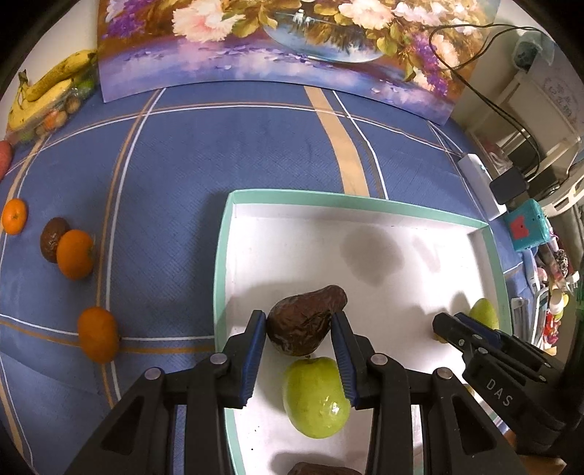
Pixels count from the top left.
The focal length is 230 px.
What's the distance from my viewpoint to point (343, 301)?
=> 0.128 m.
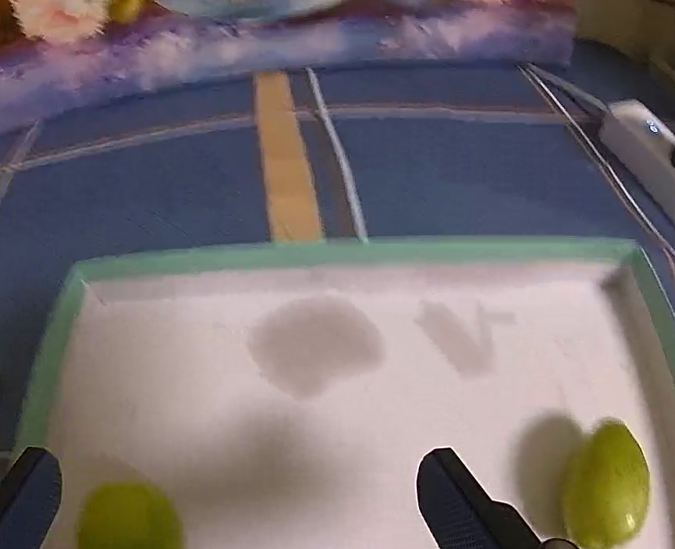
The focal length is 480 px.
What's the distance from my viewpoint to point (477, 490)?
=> 0.088 m.
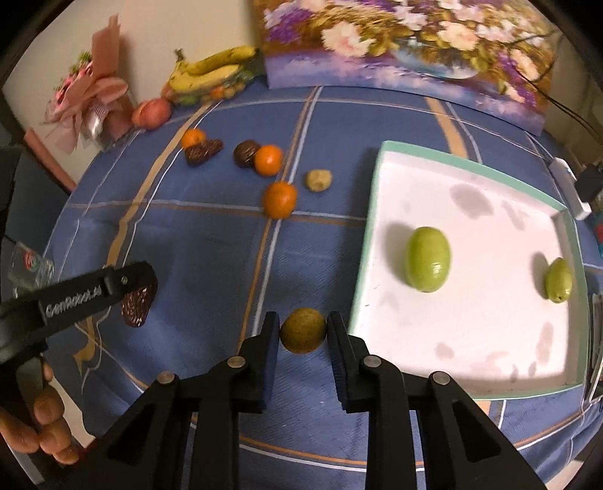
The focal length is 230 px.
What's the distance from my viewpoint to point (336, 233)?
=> 0.207 m.
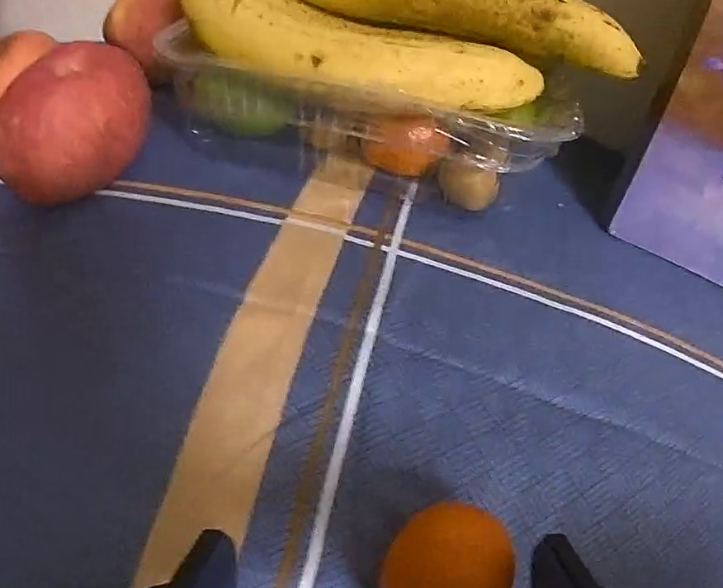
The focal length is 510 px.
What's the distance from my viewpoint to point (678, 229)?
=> 0.227 m.
